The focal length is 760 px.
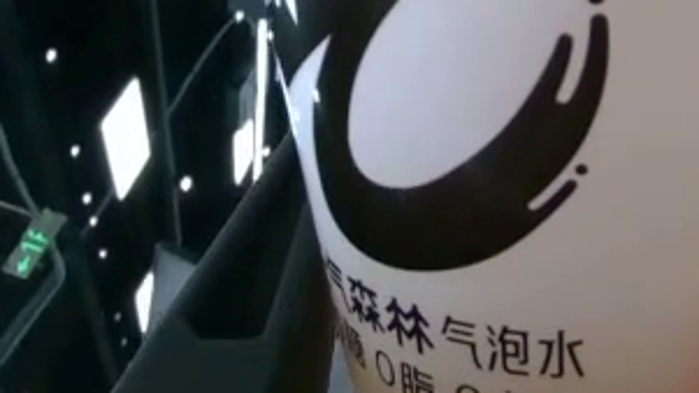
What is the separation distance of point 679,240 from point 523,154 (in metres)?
0.017

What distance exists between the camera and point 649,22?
0.057m

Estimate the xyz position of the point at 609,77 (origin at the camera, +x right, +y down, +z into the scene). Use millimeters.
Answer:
(21, -10, 59)

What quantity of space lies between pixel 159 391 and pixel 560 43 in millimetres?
52

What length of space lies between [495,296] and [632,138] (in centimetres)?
2.0

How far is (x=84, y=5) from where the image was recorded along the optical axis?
4.369m

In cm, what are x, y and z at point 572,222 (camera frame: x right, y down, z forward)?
(2.0, 0.2, 6.6)

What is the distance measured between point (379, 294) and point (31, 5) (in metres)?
4.411

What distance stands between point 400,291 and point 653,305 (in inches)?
0.98

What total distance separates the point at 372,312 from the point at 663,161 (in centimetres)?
3.5

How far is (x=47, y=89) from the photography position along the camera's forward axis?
4.383 m

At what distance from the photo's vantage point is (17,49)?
4.114 metres

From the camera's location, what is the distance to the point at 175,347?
85 mm

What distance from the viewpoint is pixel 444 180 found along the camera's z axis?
6.8cm

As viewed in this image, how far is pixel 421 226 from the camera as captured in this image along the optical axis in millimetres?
71

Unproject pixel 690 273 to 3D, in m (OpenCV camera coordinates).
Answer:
(0.032, 0.007, 0.067)

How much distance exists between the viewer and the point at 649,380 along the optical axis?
2.88 inches

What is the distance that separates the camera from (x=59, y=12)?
424.6 centimetres
